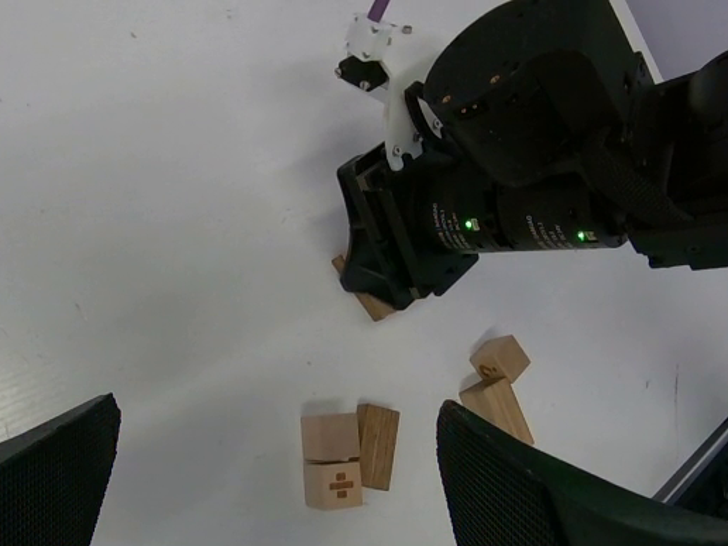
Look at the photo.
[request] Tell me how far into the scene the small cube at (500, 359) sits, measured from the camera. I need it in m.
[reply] Looks like 0.448 m.
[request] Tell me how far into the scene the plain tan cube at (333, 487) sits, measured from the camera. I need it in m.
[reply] Looks like 0.370 m.
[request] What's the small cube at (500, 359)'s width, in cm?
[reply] roughly 3.9 cm
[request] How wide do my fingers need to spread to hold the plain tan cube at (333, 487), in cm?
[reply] It's about 3.9 cm across.
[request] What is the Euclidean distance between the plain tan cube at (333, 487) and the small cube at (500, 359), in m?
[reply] It comes to 0.181 m.
